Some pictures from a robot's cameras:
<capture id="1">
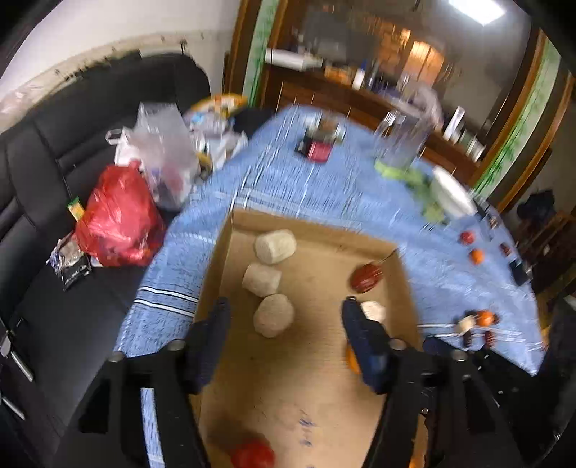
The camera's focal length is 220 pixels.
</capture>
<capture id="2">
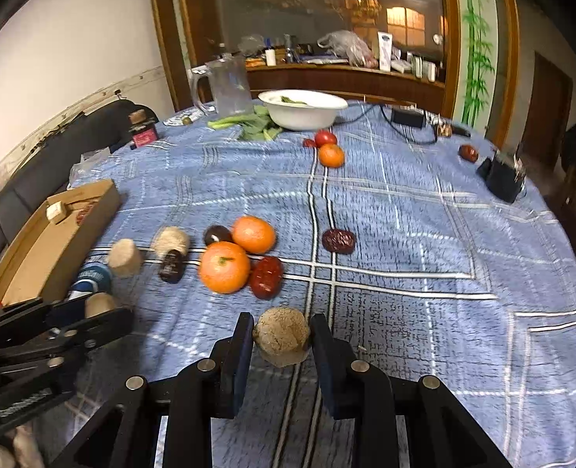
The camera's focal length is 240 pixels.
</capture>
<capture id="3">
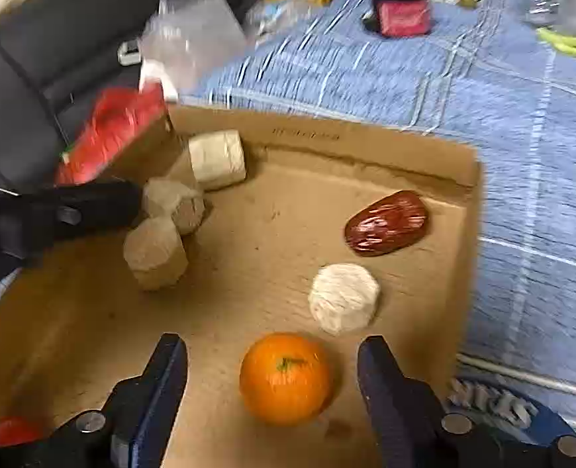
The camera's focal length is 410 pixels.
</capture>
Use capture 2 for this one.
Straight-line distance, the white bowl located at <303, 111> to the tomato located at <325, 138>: 6.8 centimeters.
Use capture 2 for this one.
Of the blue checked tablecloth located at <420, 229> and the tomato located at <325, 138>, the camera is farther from the tomato.
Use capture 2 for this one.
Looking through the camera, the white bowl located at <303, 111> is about 33.8 centimeters away.
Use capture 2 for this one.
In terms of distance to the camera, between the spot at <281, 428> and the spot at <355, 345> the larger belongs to the spot at <355, 345>.
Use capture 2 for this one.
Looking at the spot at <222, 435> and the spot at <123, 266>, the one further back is the spot at <123, 266>.
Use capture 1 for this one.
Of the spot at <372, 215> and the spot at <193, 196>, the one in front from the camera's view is the spot at <193, 196>.
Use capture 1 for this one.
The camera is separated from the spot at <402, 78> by 76.2 centimeters.
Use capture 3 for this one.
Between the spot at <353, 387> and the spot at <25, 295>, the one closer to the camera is the spot at <353, 387>.
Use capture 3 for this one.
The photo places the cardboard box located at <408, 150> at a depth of 20.3 centimeters.
